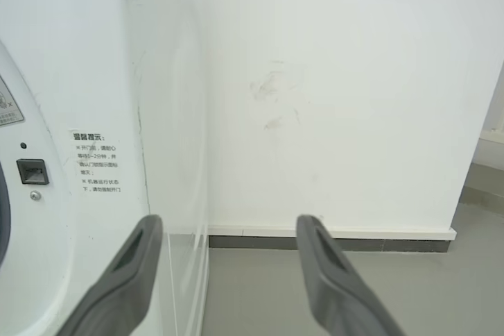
To grasp the printed notice near column 97, row 148, what opening width is needed?
1: 56 mm
2: 32 mm
Answer: 2: 32 mm
Give an estimate of the overall length of the printed notice near column 97, row 148.
1: 102 mm
2: 47 mm
Answer: 2: 47 mm
